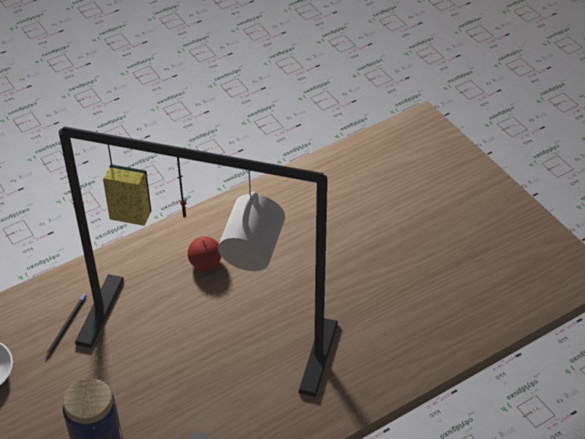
<question>Give me the range from the camera to the sponge @ (x=127, y=194).
A: 5.7 ft B: 3.6 ft C: 8.9 ft</question>
<answer>A</answer>
<question>How much distance separates the camera from the mug @ (x=251, y=233)?
A: 9.4 ft B: 5.7 ft</question>
<answer>B</answer>
<question>The pen @ (x=66, y=325) is further than the jar @ (x=91, y=411) by how much?
A: 0.9 ft B: 0.4 ft</question>
<answer>A</answer>
<question>Depth reading at the spot at pixel (x=346, y=132)?
A: 7.3 ft B: 11.2 ft C: 3.1 ft D: 4.7 ft</question>
<answer>B</answer>
<question>Is the spot at pixel (x=548, y=306) nearer the camera than the spot at pixel (x=99, y=428) is?
A: No B: Yes</question>
<answer>A</answer>
<question>Please determine how far apart the pen @ (x=66, y=325) and the mug @ (x=251, y=233) are.
A: 2.9 ft B: 0.4 ft C: 0.8 ft D: 1.5 ft</question>
<answer>D</answer>
